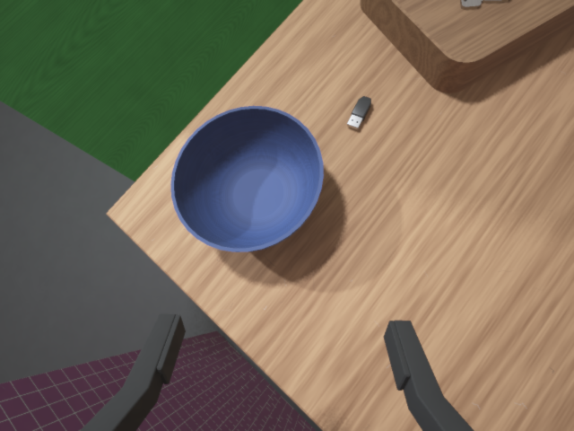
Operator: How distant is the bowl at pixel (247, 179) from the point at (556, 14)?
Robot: 316 mm.
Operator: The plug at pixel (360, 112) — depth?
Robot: 305 mm.
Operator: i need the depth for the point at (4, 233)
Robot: 1320 mm.
